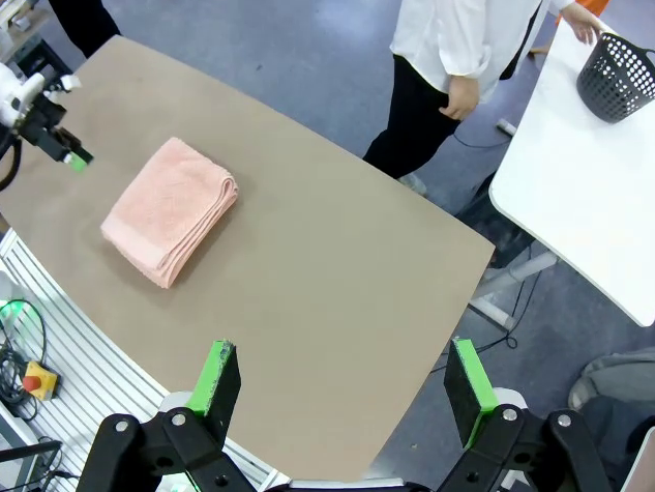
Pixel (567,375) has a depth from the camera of 152.2 cm.
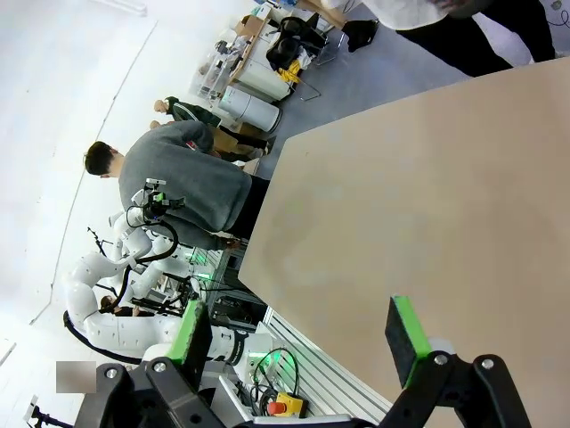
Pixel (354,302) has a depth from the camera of 61.5 cm.
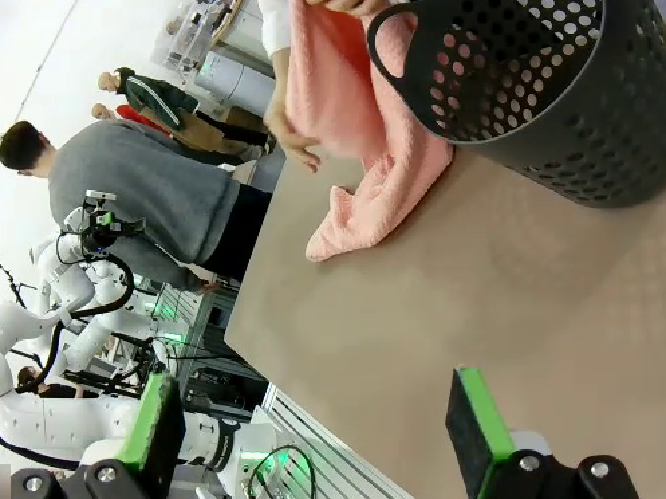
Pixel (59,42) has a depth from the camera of 332.4 cm.
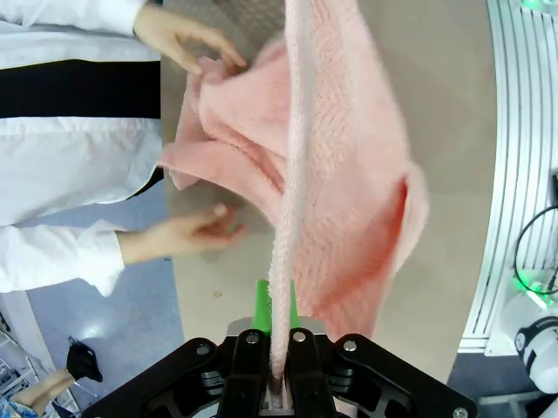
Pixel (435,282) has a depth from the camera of 49.7 cm.
